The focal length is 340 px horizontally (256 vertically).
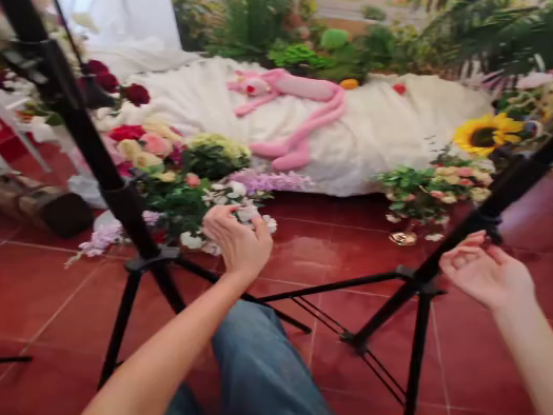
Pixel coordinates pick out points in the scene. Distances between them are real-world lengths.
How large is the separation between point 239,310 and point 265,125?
1239 millimetres

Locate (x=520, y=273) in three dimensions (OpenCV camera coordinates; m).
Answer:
(0.304, 0.108, 0.393)

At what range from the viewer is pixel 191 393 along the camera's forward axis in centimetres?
72.6

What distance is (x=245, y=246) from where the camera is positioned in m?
0.462

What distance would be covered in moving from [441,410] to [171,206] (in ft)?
4.123

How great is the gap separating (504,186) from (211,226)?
0.401m

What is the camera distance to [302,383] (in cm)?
50.1

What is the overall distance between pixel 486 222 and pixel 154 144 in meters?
1.219

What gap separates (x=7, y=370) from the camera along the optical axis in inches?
43.51

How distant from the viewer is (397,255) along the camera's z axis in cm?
157.0

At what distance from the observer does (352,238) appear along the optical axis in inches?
69.31

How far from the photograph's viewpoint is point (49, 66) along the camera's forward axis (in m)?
0.316

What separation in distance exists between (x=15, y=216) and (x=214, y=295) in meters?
1.588

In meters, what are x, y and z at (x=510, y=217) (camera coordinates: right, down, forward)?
(1.730, 0.098, 2.361)

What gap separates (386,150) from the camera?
149.0 centimetres

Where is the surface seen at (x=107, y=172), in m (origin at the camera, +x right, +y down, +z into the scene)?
(-0.212, -0.058, 0.447)

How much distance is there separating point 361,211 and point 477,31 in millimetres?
1150

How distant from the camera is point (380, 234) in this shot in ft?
5.653
